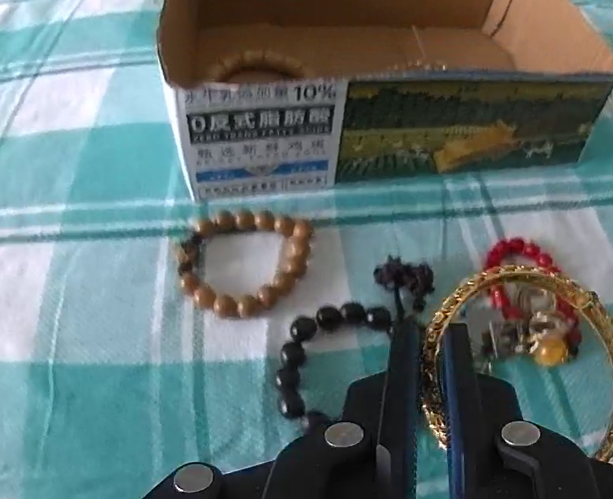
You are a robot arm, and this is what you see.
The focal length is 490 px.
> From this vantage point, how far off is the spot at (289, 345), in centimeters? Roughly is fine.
Around 22 centimeters.
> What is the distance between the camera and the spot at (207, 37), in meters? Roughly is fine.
Around 0.38 meters.
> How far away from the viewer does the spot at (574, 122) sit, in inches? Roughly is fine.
Around 11 inches.
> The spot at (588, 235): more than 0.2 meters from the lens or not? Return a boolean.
True
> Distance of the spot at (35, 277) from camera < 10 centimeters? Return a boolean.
False
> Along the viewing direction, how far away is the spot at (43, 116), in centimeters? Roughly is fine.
Around 33 centimeters.
